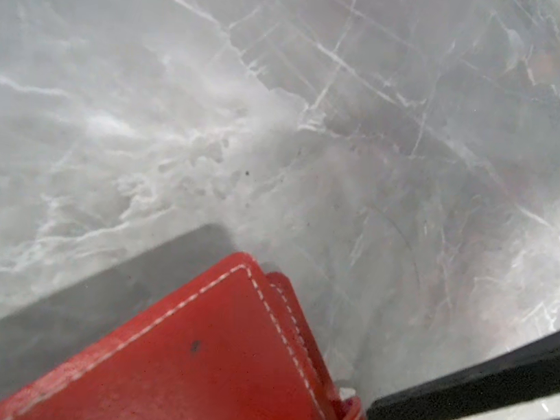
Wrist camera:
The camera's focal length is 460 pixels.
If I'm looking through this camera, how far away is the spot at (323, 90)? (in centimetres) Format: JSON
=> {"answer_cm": 15.4}
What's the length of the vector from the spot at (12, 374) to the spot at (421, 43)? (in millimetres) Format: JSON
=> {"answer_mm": 169}
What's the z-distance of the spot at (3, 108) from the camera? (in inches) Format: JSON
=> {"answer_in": 4.3}
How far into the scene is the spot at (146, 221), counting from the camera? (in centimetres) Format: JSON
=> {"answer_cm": 11.5}
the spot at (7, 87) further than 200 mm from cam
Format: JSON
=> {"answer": false}
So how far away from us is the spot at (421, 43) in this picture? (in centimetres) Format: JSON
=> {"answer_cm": 18.5}
